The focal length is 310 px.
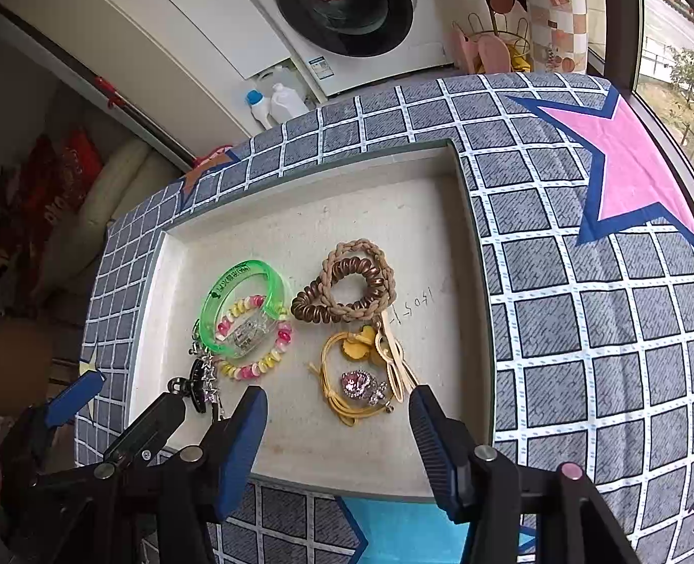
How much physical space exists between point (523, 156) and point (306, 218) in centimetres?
17.8

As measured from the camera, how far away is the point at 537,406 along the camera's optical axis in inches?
5.38

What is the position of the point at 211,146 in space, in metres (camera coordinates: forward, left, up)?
(1.048, 0.514, 0.538)

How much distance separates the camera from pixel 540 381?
0.141m

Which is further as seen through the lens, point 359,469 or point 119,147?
point 119,147

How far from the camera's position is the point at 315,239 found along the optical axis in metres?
0.234

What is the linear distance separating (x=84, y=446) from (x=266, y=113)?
1249 mm

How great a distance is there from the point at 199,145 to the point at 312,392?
115.8cm

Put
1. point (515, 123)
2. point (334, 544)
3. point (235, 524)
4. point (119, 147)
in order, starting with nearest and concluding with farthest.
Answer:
point (334, 544) → point (235, 524) → point (515, 123) → point (119, 147)

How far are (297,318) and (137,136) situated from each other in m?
1.321

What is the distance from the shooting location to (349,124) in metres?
0.276

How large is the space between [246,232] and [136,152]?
114.8 centimetres

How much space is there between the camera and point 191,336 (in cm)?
24.2

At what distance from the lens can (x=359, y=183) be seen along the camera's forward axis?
0.230 m

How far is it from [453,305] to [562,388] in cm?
8.1

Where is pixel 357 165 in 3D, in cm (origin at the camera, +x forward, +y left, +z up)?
(21.5, -0.8, 8.4)

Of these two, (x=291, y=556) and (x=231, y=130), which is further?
(x=231, y=130)

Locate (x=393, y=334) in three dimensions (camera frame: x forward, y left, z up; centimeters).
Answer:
(18.2, -2.8, -3.1)

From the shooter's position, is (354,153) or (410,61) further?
(410,61)

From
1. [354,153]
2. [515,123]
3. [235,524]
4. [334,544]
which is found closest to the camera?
[334,544]

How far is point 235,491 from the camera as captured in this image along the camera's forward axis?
68mm

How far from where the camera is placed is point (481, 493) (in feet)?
0.191

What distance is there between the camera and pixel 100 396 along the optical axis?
11.86 inches
